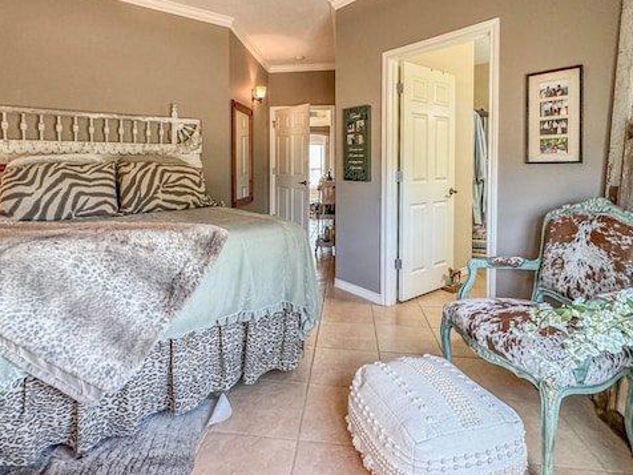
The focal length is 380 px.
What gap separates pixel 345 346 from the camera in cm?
259

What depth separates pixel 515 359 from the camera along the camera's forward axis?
153 cm

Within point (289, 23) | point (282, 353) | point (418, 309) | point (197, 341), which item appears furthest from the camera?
point (289, 23)

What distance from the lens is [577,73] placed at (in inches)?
77.3

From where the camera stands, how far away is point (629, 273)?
5.32ft

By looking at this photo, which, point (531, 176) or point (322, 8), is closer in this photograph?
point (531, 176)

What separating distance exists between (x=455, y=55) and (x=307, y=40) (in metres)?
1.80

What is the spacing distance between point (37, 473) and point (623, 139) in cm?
289

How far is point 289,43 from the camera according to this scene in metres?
4.52

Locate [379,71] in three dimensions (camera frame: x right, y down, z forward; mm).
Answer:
(533, -1406, 3092)

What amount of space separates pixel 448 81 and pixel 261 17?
201 cm

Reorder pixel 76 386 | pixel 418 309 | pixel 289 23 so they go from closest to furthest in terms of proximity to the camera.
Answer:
1. pixel 76 386
2. pixel 418 309
3. pixel 289 23

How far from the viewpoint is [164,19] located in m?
3.41

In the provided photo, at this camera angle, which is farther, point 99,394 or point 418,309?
point 418,309

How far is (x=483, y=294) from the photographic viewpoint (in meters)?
3.57

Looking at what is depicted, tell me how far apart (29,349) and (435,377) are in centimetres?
149

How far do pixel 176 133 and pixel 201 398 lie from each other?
2579mm

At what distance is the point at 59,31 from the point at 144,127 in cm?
95

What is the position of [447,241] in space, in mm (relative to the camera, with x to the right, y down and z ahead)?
(1291, 26, 3770)

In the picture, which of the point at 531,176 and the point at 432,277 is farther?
the point at 432,277

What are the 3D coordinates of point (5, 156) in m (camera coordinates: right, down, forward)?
(-2.31, -0.61, 2.76)

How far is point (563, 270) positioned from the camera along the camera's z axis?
189 centimetres

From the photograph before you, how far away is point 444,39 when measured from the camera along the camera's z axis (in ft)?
8.52
